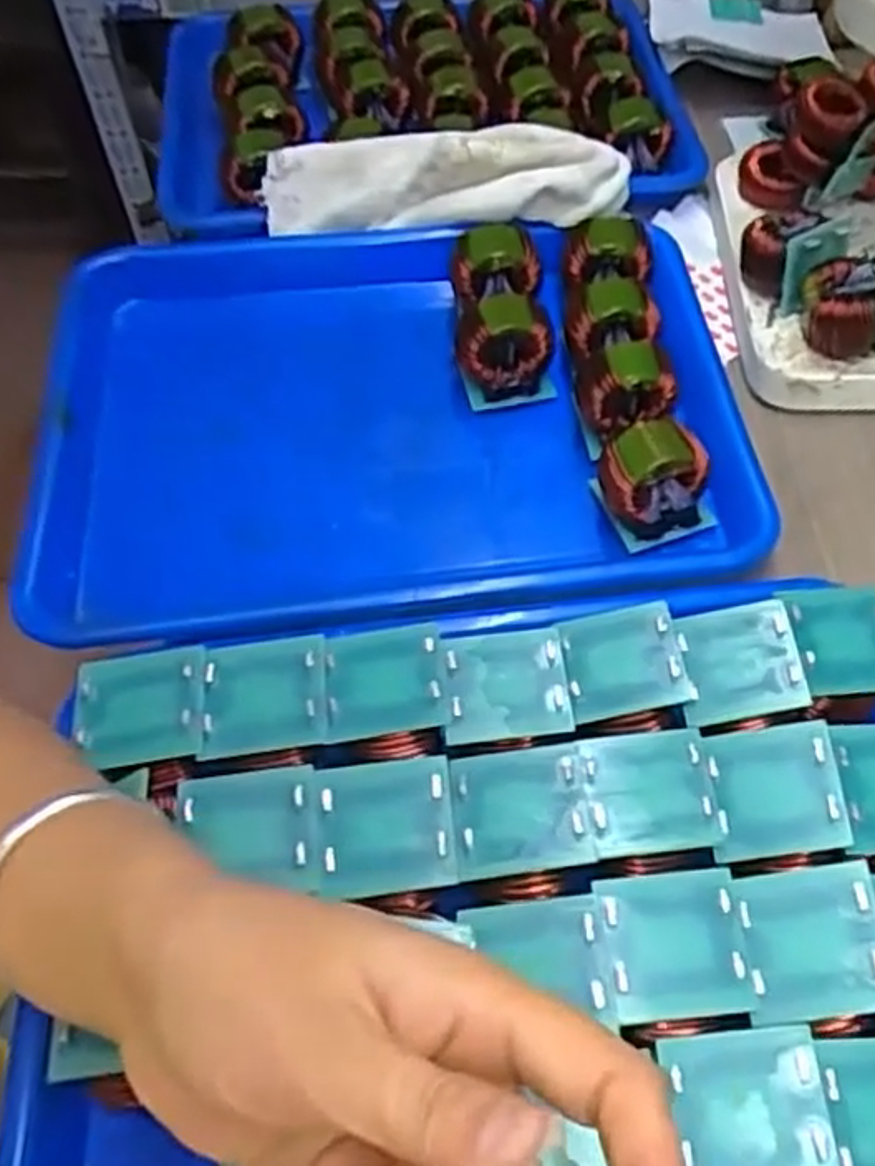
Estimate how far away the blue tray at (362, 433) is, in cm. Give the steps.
Endpoints: (13, 577), (780, 516)
Actual size: about 38.4 cm
Size in the image = sqrt((780 - 13)^2 + (577 - 516)^2) = 769 px
Focal length: about 1030 px
Depth = focal length * actual size / size in the image = 1030 * 38.4 / 769 = 51.4 cm
